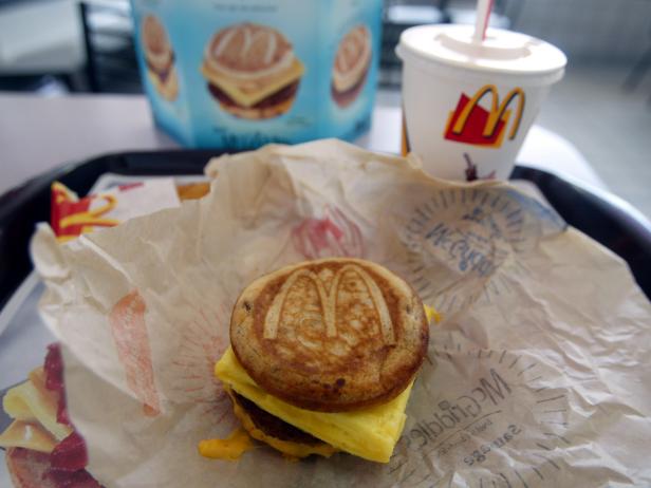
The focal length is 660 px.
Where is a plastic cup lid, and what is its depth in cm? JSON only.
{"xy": [481, 54], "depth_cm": 35.9}
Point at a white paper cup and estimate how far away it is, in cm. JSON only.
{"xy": [472, 97], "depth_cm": 35.8}
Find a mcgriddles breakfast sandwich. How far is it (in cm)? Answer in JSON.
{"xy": [324, 359], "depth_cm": 29.2}
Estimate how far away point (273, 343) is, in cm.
29.8
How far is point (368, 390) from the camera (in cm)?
28.6
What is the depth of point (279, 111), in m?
0.44
